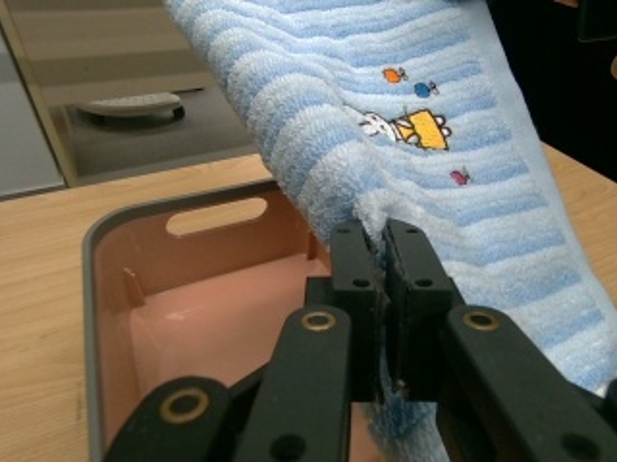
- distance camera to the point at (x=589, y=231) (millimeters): 457
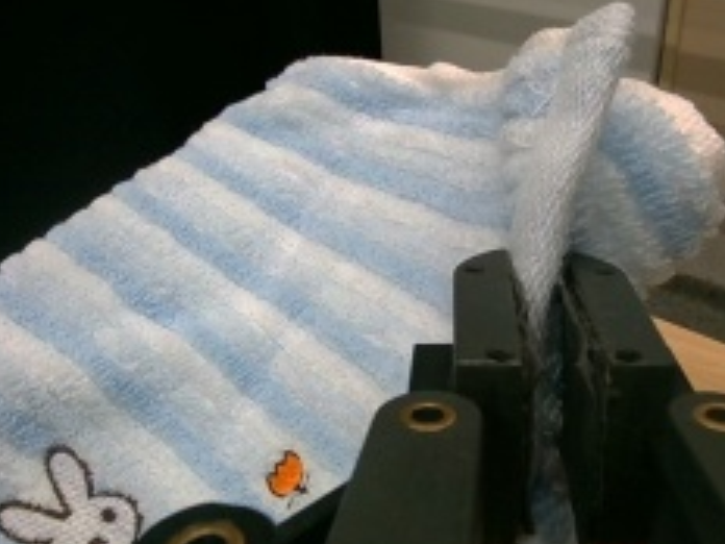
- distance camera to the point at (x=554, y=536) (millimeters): 88
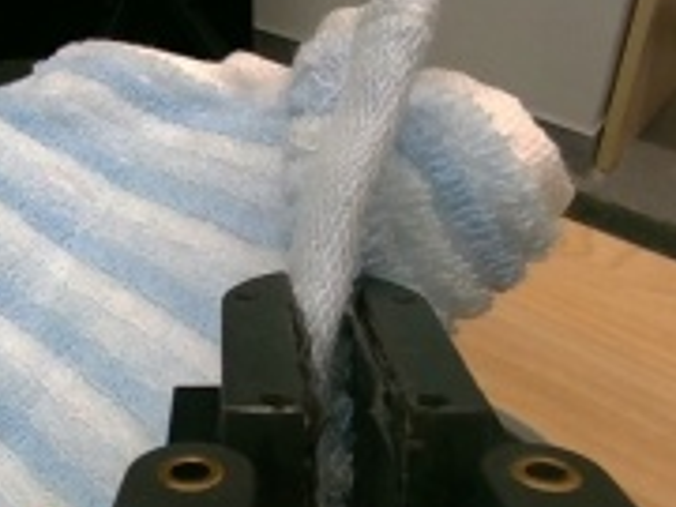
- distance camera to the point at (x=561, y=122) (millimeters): 1421
